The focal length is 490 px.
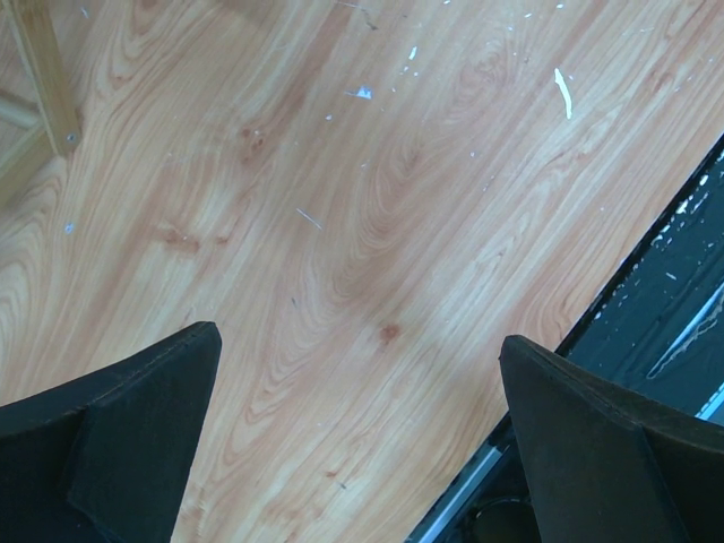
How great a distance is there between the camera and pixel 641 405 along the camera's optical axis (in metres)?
0.09

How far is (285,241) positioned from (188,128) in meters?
0.10

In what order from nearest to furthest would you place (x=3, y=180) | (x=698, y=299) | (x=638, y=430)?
1. (x=638, y=430)
2. (x=3, y=180)
3. (x=698, y=299)

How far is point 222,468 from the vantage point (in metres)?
0.40

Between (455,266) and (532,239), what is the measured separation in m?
0.06

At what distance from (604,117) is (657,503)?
1.076ft

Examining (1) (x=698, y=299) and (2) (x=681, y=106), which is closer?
(2) (x=681, y=106)

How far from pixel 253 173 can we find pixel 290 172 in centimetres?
2.6

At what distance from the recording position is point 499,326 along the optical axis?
371 mm

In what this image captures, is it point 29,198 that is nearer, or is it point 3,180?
point 3,180

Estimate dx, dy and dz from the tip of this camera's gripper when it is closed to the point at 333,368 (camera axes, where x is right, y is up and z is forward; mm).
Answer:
(-21, -55, 229)

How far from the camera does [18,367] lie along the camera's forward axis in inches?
14.82

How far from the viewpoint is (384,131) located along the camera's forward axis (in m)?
0.34

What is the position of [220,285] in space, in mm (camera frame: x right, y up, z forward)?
(-106, -11, 363)

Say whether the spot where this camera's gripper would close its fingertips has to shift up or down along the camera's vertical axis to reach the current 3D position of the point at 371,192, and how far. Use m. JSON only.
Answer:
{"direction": "up", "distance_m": 0.076}

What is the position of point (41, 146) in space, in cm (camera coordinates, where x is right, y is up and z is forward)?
(-20.9, 8.1, 31.5)

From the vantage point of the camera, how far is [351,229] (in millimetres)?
354

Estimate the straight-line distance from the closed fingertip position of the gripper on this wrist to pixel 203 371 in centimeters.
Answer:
4.6

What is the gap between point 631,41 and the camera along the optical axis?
32.7 centimetres

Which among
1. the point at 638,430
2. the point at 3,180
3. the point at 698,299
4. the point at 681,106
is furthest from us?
the point at 698,299

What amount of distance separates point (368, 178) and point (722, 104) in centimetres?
25.0

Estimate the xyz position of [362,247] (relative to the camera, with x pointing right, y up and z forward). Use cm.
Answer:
(0.0, 1.8, 35.7)

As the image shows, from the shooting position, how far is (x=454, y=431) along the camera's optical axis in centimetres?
39.1

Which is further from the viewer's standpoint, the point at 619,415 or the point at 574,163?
the point at 574,163

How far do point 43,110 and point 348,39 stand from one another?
0.20 metres

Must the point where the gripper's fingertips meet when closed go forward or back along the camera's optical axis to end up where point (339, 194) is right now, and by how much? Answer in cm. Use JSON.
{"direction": "forward", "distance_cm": 20.0}

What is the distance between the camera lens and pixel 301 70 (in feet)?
1.08
